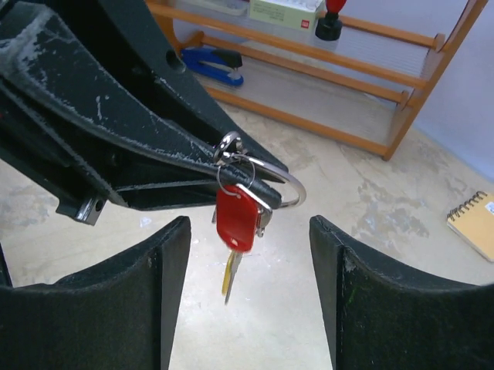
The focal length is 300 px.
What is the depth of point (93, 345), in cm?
6.2
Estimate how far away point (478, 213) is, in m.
0.472
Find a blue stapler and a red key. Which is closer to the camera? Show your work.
Blue stapler: at (220, 65), depth ≈ 63.1 cm
Red key: at (237, 212), depth ≈ 14.0 cm
Depths: 14.0 < 63.1
Closer to the camera: red key
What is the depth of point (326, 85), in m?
0.664
